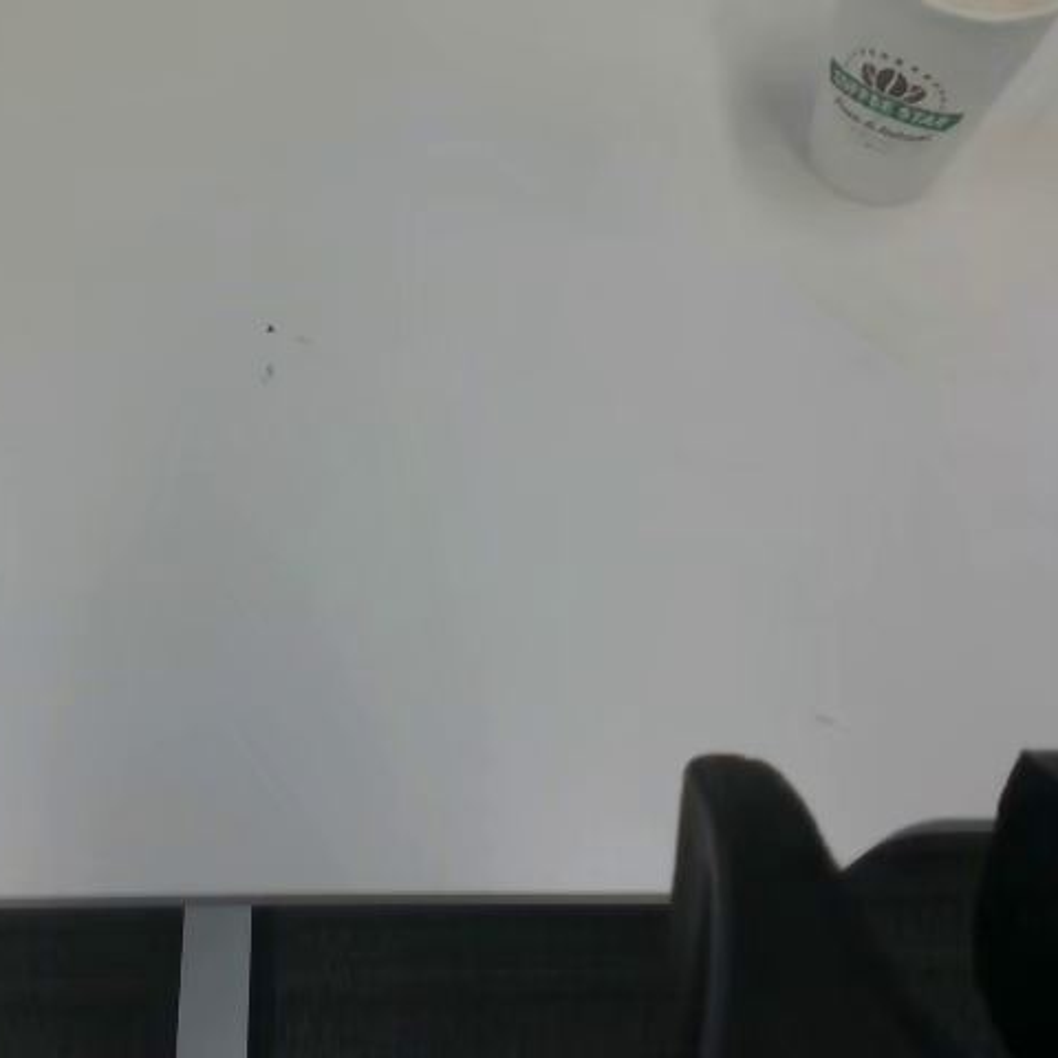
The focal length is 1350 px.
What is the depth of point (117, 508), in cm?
53.6
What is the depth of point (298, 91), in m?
0.630
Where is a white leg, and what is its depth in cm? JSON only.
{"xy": [214, 979], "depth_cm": 122.9}
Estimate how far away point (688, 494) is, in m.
0.538
